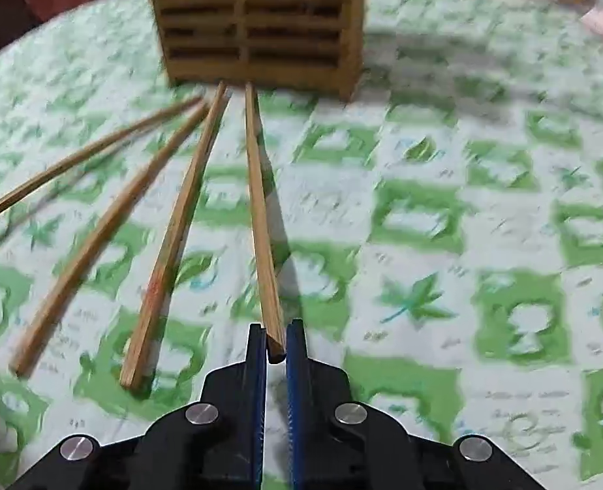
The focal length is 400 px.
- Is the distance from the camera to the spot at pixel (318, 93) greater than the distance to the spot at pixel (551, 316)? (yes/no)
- Yes
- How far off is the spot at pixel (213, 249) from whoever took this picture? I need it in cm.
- 17.3 cm
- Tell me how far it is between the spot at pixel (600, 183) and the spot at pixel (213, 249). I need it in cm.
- 22.3 cm
